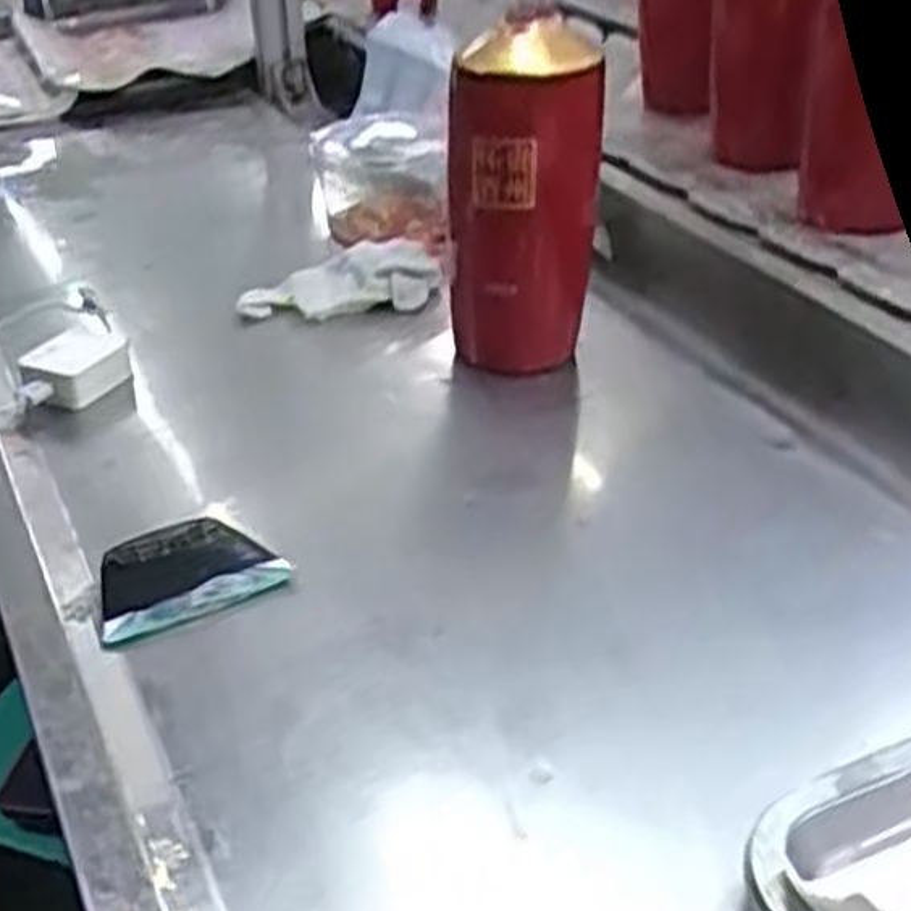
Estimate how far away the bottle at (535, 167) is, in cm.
72.7
